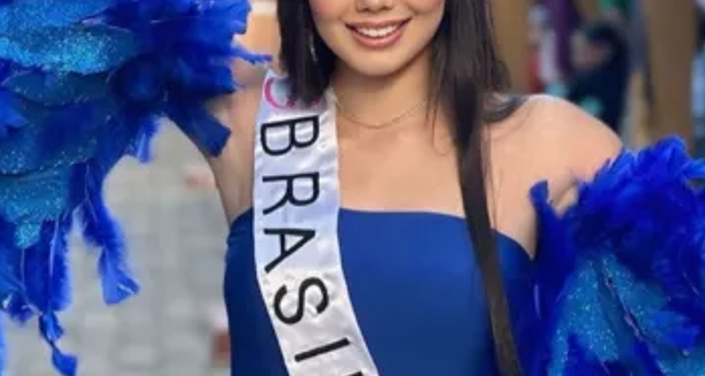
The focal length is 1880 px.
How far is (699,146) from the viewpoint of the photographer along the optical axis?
7.35m

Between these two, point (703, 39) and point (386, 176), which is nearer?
point (386, 176)

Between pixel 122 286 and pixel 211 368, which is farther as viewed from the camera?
pixel 211 368

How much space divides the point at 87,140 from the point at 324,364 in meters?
0.39

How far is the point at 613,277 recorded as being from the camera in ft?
6.69

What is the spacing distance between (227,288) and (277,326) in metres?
0.09

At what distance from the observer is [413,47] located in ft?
6.70

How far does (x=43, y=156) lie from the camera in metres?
2.12

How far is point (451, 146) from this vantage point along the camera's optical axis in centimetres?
207

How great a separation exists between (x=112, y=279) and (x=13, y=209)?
0.21 metres

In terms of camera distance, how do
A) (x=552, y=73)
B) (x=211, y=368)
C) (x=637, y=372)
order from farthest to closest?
(x=552, y=73), (x=211, y=368), (x=637, y=372)

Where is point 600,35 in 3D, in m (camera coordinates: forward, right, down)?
(8.26, 1.09, -0.67)

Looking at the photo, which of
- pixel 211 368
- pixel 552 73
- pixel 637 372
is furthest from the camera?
pixel 552 73

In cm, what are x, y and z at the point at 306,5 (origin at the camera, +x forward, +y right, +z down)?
(211, -5, -21)

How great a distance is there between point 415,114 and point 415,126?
0.02m

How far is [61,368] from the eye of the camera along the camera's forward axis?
7.36ft

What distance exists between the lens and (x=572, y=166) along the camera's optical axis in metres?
2.07

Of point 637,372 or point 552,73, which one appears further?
point 552,73

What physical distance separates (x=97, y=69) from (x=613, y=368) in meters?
0.66

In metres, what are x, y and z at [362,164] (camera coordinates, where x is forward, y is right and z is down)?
(2.10, 0.01, -0.03)

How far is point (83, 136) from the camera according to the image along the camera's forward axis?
215 centimetres

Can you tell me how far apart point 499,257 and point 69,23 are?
0.54 meters

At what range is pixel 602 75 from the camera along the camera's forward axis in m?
8.18
